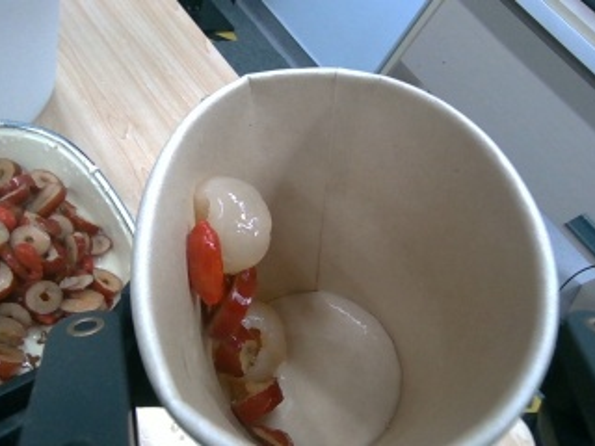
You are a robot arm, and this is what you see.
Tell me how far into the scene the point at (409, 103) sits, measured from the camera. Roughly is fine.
0.10 metres.

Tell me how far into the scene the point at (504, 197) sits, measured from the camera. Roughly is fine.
0.08 metres.

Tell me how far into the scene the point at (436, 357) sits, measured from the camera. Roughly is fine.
0.11 metres.

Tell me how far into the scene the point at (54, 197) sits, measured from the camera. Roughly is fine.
0.19 metres.

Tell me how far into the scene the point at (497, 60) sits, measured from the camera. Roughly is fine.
1.24 metres.

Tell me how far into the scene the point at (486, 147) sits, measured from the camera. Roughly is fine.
0.09 metres.

